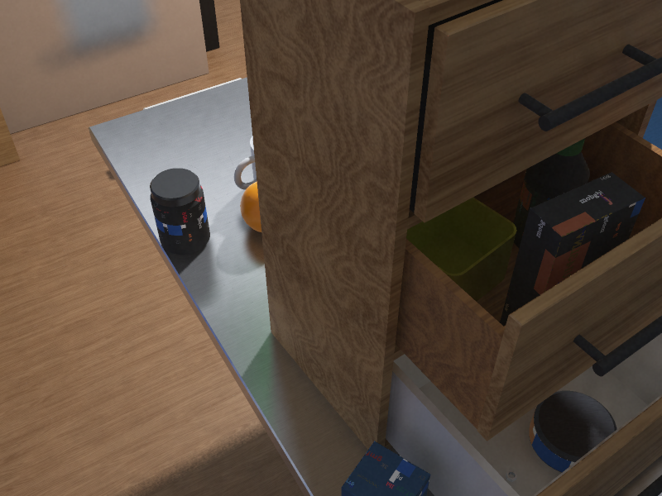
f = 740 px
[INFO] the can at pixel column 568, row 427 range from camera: 30.1 inches.
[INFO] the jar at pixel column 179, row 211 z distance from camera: 37.1 inches.
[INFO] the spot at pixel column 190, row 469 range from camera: 63.9 inches.
